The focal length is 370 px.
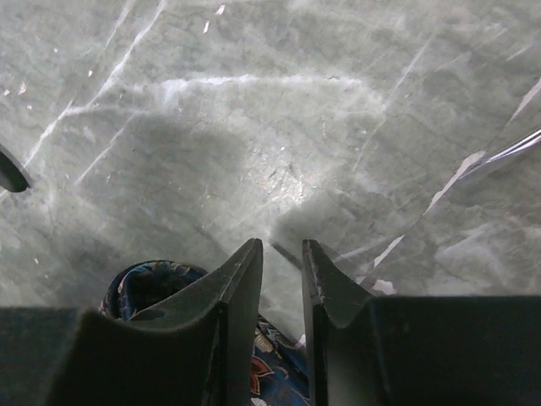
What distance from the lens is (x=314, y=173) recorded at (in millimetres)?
144

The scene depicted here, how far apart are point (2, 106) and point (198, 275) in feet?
0.481

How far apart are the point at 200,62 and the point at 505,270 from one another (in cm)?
14.1

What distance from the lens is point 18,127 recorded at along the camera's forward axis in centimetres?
20.9

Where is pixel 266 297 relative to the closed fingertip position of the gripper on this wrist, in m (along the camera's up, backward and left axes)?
(-0.025, -0.020, 0.006)

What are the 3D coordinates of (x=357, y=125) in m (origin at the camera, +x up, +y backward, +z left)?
(0.028, -0.132, -0.032)

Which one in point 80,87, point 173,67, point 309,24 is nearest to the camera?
point 309,24

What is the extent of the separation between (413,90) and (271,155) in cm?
5.9

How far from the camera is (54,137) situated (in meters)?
0.199

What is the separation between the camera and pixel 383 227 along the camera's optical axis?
138 mm

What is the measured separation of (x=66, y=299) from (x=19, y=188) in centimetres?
7.2

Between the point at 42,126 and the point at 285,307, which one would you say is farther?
the point at 42,126

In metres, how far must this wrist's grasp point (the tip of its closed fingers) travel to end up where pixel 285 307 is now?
0.034

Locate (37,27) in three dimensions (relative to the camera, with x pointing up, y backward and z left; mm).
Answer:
(85, -184, 113)

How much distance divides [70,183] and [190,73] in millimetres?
98

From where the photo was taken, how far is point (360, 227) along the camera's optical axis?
14.2 cm

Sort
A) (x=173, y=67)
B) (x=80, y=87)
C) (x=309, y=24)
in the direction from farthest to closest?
1. (x=80, y=87)
2. (x=173, y=67)
3. (x=309, y=24)

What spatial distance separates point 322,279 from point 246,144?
0.076 meters

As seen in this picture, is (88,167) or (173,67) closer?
(173,67)

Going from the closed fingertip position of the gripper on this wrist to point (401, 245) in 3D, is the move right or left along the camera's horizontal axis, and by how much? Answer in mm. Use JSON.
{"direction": "right", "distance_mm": 45}

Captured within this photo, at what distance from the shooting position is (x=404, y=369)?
29 mm

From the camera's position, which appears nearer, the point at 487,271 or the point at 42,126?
the point at 487,271

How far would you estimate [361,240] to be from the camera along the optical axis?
0.143m

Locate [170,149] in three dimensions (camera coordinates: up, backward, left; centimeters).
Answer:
(2.4, -17.0, 4.5)

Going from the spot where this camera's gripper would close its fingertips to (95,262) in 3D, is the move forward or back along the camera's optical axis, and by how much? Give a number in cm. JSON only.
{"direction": "forward", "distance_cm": 6.2}

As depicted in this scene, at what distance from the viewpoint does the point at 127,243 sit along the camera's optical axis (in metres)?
0.197

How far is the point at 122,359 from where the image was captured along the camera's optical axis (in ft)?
0.137
